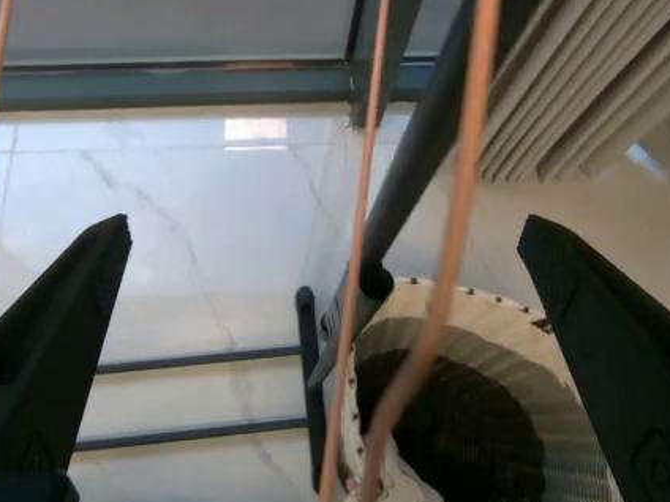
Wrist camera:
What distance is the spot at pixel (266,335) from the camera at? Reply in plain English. The distance from the camera to the spot at pixel (266,335) is 114.3 centimetres.
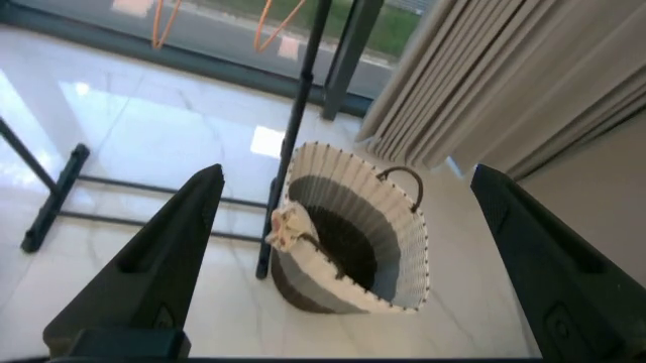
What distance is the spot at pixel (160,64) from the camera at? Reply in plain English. The distance from the camera to the spot at pixel (160,64) is 154.9 centimetres.
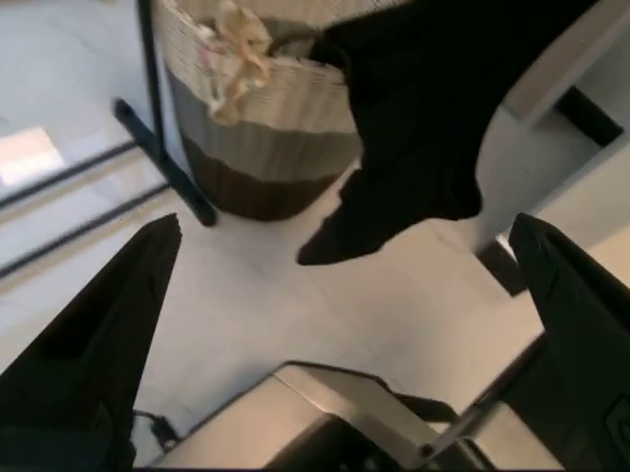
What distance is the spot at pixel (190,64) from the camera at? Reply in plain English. The distance from the camera to the spot at pixel (190,64) is 71.5 centimetres.
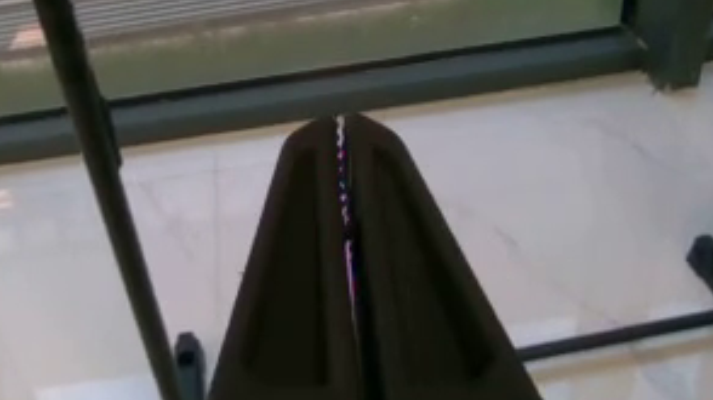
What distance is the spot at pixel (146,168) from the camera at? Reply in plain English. The distance from the camera to the spot at pixel (146,168) is 144.1 centimetres.
